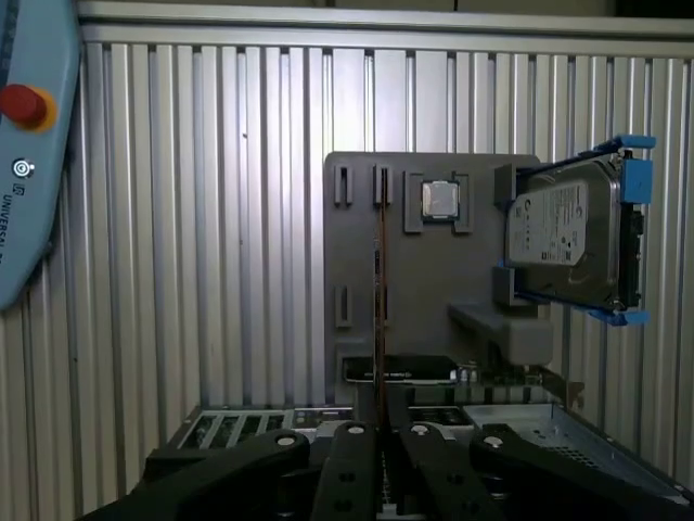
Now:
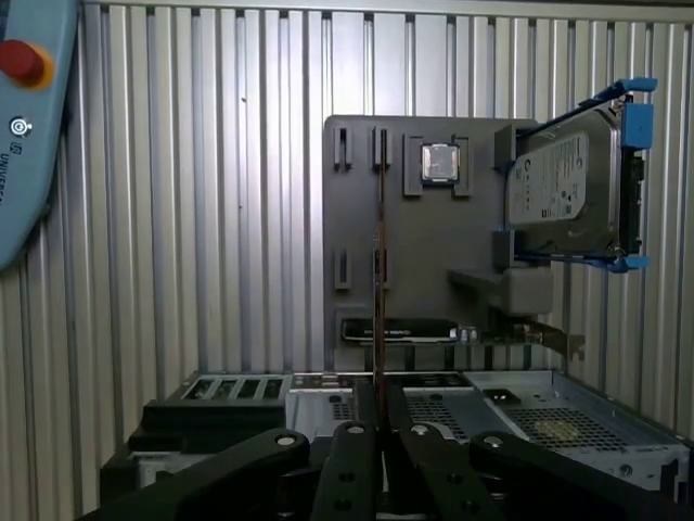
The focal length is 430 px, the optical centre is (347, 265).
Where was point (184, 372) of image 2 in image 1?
[186, 408]
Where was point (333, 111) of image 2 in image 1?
[334, 147]
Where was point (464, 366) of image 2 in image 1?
[464, 402]
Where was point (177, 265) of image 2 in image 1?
[178, 300]
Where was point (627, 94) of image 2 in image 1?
[626, 150]
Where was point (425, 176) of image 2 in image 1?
[426, 213]
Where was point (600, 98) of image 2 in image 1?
[599, 150]
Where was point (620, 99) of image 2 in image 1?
[620, 153]
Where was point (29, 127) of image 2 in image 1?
[32, 168]
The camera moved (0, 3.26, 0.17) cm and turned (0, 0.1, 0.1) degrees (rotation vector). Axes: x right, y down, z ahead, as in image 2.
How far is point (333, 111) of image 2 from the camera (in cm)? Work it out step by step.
Match in image 1: (334, 147)
Lens distortion: small
Corrected for the turn = (334, 147) rotated by (0, -0.1, -0.1) degrees = (333, 147)
Parallax in y = 147 - 111 = 36 px
Pixels from centre = 147 - 265 = -118 px
Depth = (focal length × move down - pixels from centre × move ahead) / parallax = (430 × 3.26 - (-118) × 0.17) / 36 = (1401.8 - (-20.06)) / 36 = 1421.86 / 36 = 39.5 cm
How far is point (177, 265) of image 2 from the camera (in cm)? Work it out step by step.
Match in image 1: (178, 300)
Lens distortion: small
Corrected for the turn = (178, 300) rotated by (0, -0.1, -0.1) degrees = (177, 300)
Parallax in y = 300 - 265 = 35 px
Pixels from centre = 300 - 265 = 35 px
Depth = (focal length × move down - pixels from centre × move ahead) / parallax = (430 × 3.26 - 35 × 0.17) / 35 = (1401.8 - 5.95) / 35 = 1395.85 / 35 = 39.9 cm
